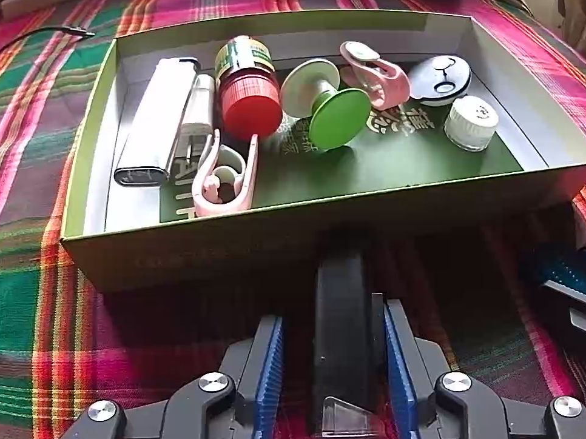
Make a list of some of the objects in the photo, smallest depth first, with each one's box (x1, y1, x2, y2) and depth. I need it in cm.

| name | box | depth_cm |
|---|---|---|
| white rectangular device | [113, 58, 198, 187] | 12.6 |
| pink plastic clip | [191, 130, 258, 217] | 14.8 |
| red-capped bottle | [215, 36, 283, 140] | 15.8 |
| green round plastic stand | [308, 89, 371, 150] | 16.5 |
| white bottle cap | [444, 95, 499, 152] | 18.1 |
| pink plastic clip | [340, 41, 411, 110] | 19.0 |

